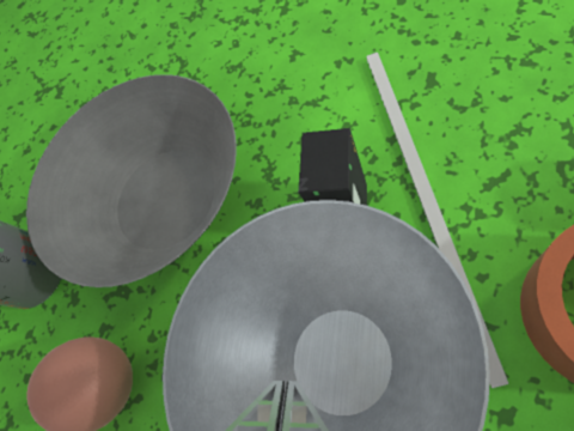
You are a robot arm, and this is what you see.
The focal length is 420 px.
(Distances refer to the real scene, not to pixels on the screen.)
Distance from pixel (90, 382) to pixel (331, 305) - 7 inches
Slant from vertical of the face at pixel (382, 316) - 38°
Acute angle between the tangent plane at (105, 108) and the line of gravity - 35°
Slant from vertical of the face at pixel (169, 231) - 90°
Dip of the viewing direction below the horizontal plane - 62°
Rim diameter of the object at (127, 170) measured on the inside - 7 inches
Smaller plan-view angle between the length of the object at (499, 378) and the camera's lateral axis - 78°
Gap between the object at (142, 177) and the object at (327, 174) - 2 inches
